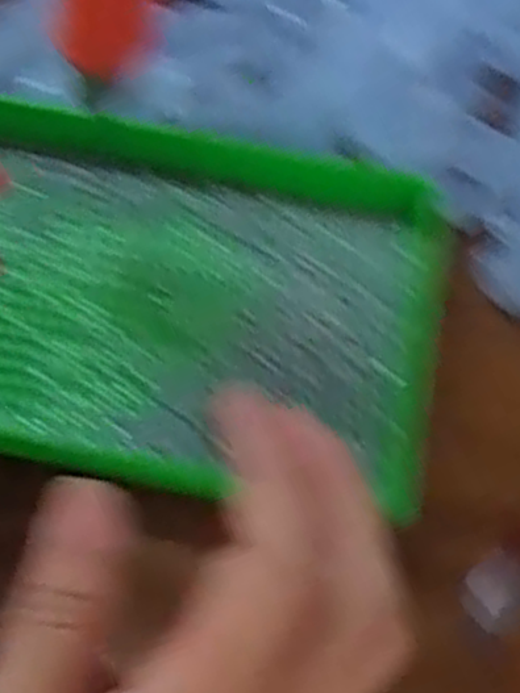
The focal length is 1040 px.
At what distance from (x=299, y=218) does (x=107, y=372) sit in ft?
0.351

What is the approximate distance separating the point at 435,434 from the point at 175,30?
21.3 centimetres

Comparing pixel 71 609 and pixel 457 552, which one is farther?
pixel 457 552

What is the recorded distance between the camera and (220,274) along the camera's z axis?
0.443 m

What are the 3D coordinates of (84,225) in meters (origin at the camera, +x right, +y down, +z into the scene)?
(-0.075, -0.052, 0.442)

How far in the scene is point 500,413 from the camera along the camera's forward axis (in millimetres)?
438

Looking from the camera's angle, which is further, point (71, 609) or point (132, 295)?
point (132, 295)

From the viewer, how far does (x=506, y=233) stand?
45.3 centimetres

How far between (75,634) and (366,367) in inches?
9.15

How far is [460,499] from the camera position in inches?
16.70

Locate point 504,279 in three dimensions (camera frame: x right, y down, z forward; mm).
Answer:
(104, -29, 449)

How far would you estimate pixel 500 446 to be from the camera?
0.434 metres

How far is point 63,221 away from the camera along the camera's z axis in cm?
44.0

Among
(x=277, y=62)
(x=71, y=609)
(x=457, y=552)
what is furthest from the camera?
(x=277, y=62)

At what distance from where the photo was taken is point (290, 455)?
0.240m

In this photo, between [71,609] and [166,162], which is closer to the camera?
[71,609]

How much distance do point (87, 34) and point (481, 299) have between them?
20.9 centimetres

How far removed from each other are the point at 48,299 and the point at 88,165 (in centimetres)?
6.4

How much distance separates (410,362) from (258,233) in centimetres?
8.4

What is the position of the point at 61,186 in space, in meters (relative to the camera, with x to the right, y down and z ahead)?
(-0.086, -0.069, 0.443)

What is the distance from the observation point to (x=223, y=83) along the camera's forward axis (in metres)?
0.460

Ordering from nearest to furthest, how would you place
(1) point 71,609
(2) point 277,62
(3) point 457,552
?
(1) point 71,609, (3) point 457,552, (2) point 277,62

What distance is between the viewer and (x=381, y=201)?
0.447 m
